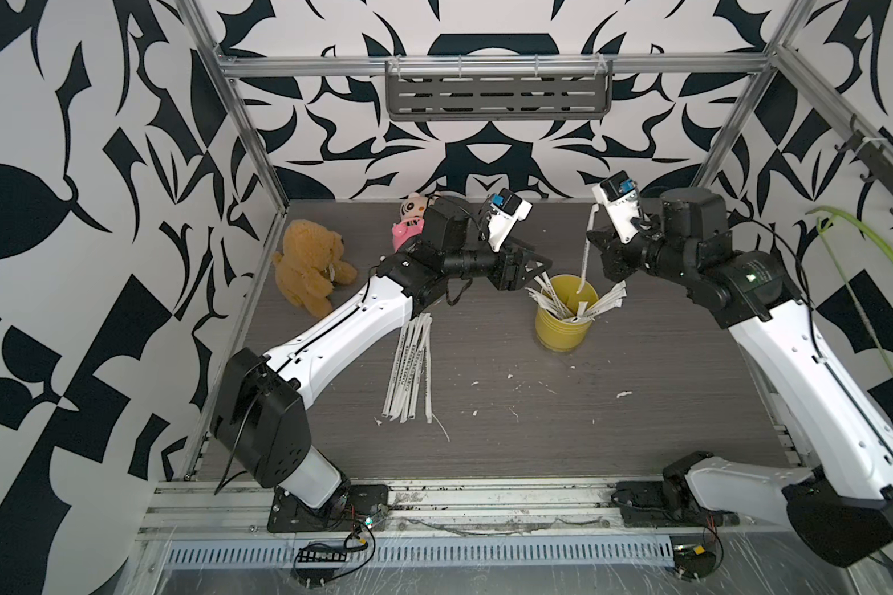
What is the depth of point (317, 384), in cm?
46.5
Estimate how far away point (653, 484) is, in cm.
77.2
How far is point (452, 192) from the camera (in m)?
1.244
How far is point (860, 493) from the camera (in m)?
0.390
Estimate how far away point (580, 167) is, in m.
1.188
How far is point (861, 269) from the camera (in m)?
0.741
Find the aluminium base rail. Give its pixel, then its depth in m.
(510, 506), 0.771 m
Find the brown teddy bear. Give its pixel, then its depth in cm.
(309, 264), 88.5 cm
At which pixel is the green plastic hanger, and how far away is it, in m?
(822, 223), 0.802 m
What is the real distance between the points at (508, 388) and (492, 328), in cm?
14.0
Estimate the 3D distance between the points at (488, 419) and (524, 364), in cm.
13.8
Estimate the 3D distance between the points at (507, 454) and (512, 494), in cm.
6.7
